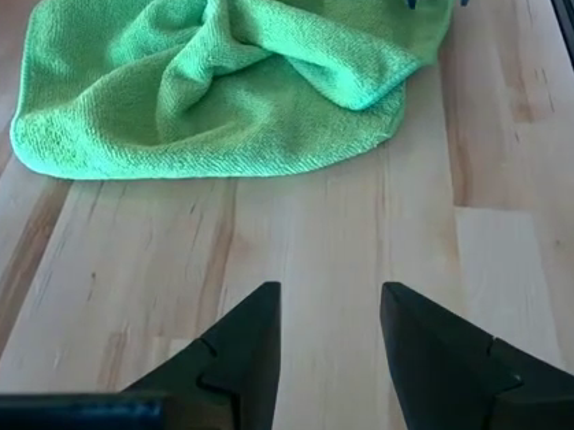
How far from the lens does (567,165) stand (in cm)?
26.2

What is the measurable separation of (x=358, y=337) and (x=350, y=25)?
8.62 inches

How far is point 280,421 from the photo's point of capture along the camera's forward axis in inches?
7.50

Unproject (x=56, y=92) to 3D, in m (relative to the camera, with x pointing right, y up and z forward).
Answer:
(-0.147, 0.078, 0.288)

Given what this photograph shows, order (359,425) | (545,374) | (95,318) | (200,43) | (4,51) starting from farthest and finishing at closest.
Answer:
(4,51)
(200,43)
(95,318)
(359,425)
(545,374)

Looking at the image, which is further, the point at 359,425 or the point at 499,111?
the point at 499,111

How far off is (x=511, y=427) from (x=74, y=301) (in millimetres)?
215

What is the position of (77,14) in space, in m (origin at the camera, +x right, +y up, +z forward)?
(-0.143, 0.137, 0.309)

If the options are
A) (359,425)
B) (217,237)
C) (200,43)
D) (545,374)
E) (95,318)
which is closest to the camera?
(545,374)

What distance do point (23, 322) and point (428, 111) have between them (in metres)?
0.26

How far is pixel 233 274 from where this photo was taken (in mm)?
228

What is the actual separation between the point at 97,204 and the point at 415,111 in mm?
202

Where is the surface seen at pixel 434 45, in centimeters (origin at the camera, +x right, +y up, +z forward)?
(10.4, 11.8, 31.0)

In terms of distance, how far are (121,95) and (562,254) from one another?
0.27 metres

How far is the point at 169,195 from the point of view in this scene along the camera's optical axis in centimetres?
25.4

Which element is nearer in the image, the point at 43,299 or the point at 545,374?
the point at 545,374

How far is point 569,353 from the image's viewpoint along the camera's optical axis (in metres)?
0.20

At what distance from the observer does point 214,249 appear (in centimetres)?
23.5

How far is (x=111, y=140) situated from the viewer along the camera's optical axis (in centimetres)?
25.2

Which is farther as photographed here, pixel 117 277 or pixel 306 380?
pixel 117 277

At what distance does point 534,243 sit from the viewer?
0.768 ft

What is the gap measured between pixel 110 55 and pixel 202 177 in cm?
12.4

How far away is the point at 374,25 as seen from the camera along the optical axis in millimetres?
314
